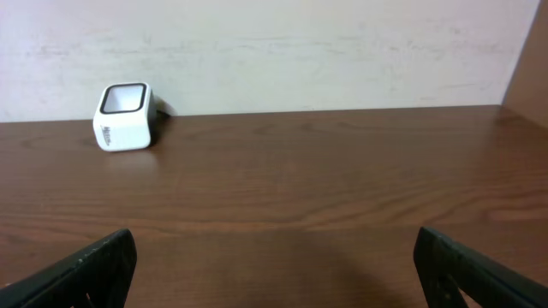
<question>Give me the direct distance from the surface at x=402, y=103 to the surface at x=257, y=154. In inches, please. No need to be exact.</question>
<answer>14 in.</answer>
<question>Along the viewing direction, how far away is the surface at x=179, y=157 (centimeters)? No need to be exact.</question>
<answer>46 cm.</answer>
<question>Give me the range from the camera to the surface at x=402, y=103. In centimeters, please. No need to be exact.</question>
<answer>60 cm.</answer>
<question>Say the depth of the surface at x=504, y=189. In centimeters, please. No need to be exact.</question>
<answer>37 cm.</answer>
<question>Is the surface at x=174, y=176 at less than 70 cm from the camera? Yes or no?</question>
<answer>Yes.</answer>
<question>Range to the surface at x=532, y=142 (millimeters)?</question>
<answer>468 mm.</answer>
